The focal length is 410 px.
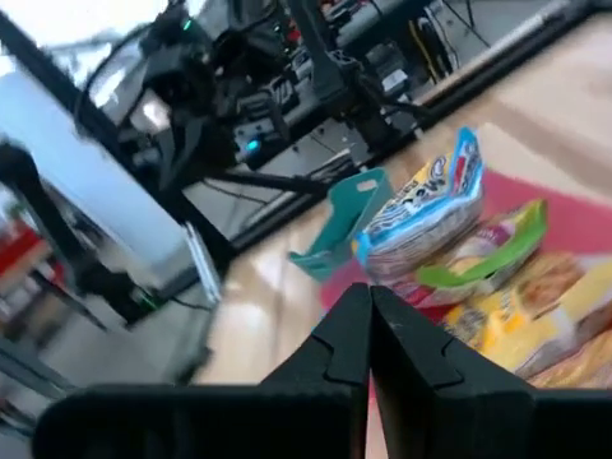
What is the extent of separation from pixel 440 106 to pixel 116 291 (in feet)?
2.299

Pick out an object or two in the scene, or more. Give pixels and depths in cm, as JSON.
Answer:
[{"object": "packets", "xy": [485, 256], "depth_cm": 26.1}]

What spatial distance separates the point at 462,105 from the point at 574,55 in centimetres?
16.6

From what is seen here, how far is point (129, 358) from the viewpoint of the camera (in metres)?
3.298

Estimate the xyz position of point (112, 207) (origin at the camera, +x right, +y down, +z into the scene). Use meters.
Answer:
(-1.837, -0.212, 4.080)

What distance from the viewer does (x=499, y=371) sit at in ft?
0.200

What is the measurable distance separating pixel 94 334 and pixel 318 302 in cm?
428.1

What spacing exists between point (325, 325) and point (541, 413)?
0.047 meters

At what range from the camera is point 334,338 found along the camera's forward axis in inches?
2.87

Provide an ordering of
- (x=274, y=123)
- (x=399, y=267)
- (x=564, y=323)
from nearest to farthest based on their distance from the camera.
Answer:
(x=564, y=323) → (x=399, y=267) → (x=274, y=123)

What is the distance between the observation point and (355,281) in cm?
38.3

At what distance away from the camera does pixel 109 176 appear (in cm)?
405.7

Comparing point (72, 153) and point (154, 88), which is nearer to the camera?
point (154, 88)

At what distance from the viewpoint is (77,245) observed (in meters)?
0.822

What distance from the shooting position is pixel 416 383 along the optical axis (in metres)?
0.063

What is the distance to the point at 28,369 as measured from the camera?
311.6 cm

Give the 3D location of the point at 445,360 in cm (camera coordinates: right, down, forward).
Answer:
(2.2, 2.1, 6.4)

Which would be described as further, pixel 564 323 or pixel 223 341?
pixel 223 341
